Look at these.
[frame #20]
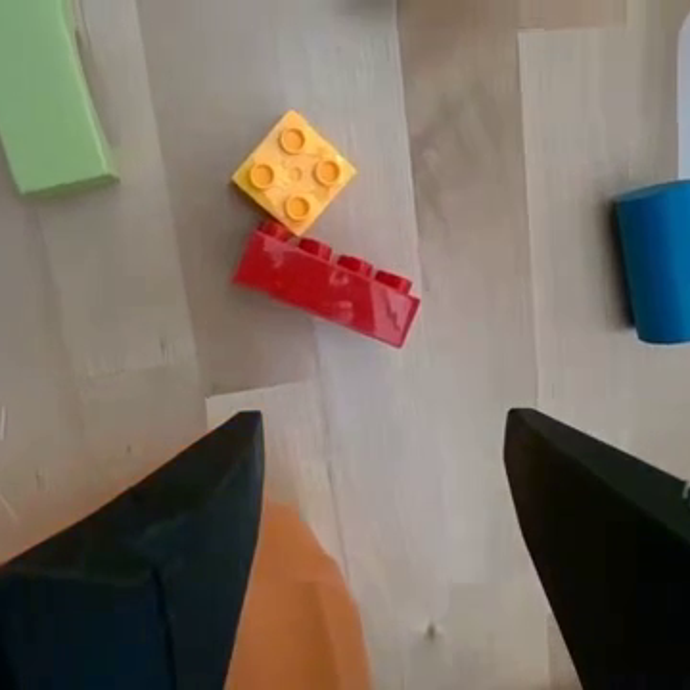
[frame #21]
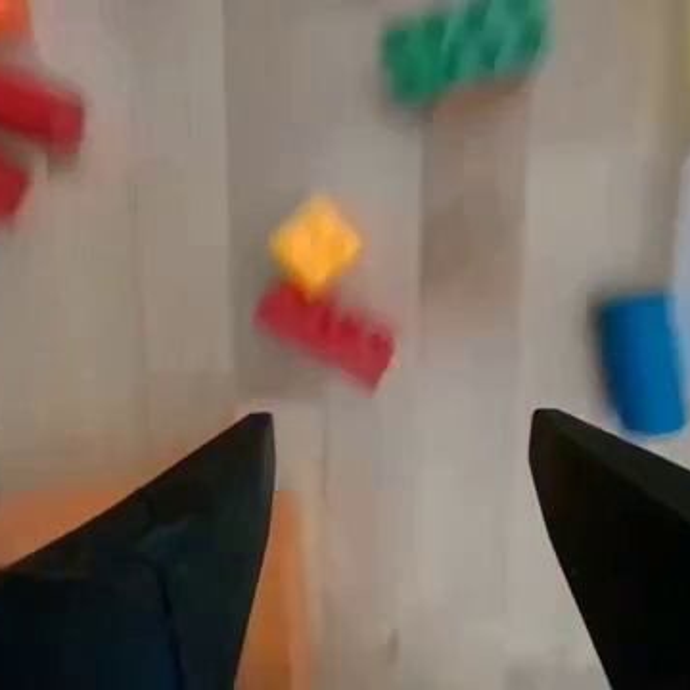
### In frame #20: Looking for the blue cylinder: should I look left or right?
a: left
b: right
b

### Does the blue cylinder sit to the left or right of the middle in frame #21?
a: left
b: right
b

